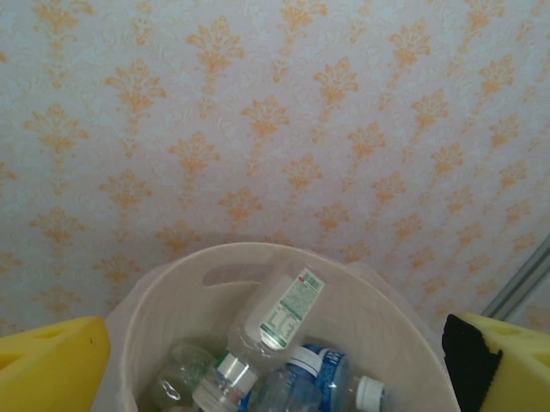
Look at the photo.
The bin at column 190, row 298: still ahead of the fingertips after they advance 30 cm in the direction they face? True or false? false
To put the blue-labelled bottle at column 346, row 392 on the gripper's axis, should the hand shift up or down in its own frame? You'd move down.
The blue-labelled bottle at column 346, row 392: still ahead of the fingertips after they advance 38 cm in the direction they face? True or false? false
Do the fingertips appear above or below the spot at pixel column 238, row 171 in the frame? In the frame, the fingertips are below the spot at pixel column 238, row 171.
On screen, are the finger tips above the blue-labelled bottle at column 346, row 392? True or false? True.
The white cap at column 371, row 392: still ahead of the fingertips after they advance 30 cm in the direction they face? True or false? false
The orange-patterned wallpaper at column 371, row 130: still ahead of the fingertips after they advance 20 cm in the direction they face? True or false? true
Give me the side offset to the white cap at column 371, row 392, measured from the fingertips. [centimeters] Close to 9 cm to the right.
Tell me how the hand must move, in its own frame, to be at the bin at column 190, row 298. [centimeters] It's 9 cm to the left, 16 cm down and 20 cm forward.
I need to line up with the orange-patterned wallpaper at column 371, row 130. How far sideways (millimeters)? Approximately 125 mm to the right.
